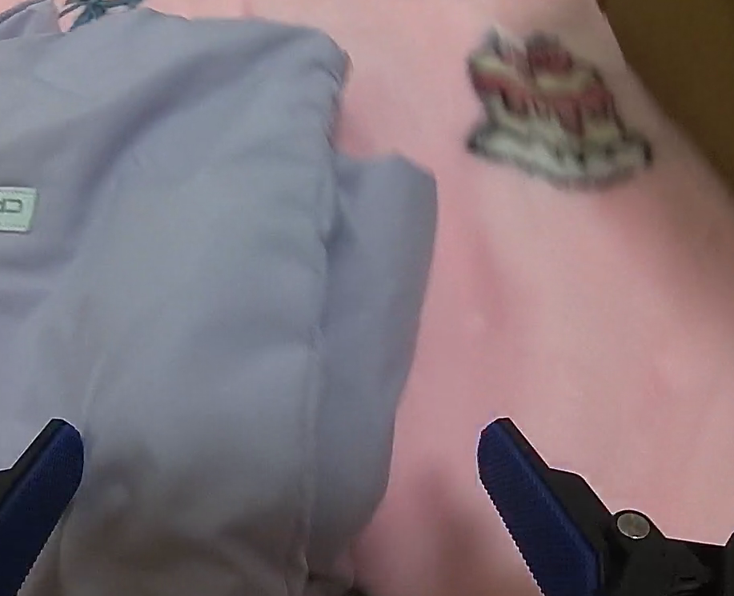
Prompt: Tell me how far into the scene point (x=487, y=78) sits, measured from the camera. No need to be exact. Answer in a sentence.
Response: The distance from the camera to point (x=487, y=78) is 0.23 m.

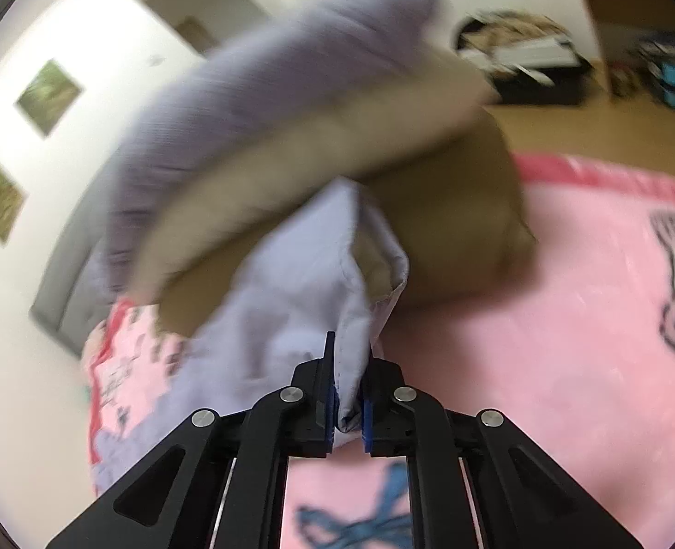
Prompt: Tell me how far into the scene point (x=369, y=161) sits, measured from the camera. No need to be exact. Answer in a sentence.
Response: The distance from the camera to point (x=369, y=161) is 0.16 m.

